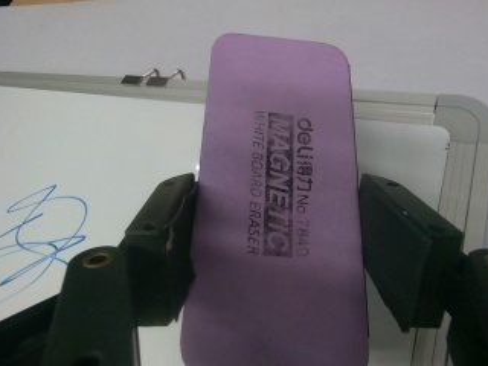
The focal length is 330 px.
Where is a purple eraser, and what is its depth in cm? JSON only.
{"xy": [273, 313], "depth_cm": 8.4}
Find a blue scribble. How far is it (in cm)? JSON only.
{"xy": [35, 252], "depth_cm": 21.1}
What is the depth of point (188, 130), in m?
0.209
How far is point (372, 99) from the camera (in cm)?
17.2
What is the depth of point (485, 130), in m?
0.144
